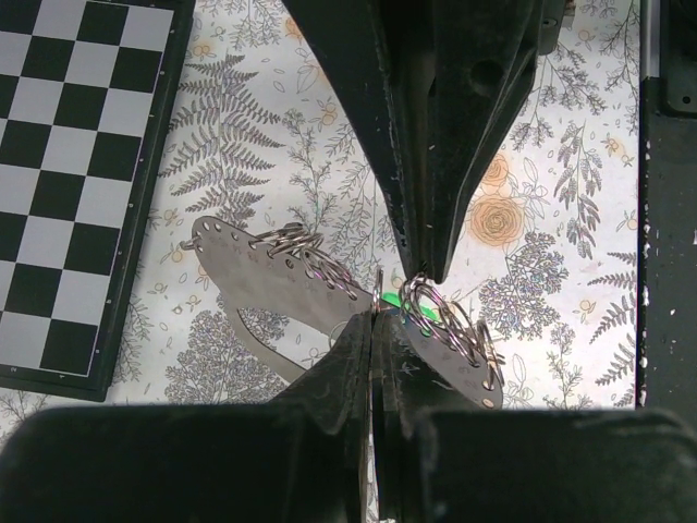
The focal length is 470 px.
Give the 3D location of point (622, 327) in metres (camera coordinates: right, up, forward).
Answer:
(0.201, -0.048, 0.326)

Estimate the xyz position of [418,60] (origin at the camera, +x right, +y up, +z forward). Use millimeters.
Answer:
(16, 45, 104)

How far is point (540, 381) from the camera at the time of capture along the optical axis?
0.326 m

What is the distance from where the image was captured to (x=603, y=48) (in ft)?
1.190

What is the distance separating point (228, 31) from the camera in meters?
0.396

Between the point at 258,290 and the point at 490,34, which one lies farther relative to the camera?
the point at 258,290

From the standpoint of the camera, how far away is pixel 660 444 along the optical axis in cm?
3.0

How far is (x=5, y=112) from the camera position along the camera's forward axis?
1.240 ft

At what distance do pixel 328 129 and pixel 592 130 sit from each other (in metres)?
0.208

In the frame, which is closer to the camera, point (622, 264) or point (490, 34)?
point (490, 34)

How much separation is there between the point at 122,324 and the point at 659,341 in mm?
392

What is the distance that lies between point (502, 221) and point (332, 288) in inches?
8.49

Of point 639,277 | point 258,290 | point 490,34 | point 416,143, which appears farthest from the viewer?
point 639,277

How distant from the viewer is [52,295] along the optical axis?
35.0cm

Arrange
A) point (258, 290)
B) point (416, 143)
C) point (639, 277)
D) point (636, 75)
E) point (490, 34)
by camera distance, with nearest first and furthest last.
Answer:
1. point (490, 34)
2. point (416, 143)
3. point (258, 290)
4. point (639, 277)
5. point (636, 75)

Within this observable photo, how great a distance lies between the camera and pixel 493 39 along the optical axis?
9.2cm

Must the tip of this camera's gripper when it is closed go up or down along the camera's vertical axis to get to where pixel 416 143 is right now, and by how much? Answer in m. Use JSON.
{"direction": "up", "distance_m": 0.051}

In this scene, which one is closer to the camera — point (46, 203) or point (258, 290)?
point (258, 290)

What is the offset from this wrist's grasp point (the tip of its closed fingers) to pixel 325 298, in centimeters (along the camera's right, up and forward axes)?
(-1.8, 0.7, 3.0)

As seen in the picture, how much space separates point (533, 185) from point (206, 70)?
10.95 inches

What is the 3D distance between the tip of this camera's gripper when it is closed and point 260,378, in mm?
220

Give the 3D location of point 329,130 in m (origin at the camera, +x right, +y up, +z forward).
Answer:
(-0.014, 0.103, 0.373)

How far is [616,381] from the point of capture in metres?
0.320

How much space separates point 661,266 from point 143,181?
15.37 inches

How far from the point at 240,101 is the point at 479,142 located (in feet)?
1.021

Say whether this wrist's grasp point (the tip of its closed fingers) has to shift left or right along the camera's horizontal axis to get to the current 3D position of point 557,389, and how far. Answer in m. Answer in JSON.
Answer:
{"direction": "right", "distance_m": 0.140}

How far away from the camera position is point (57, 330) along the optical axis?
1.135 feet
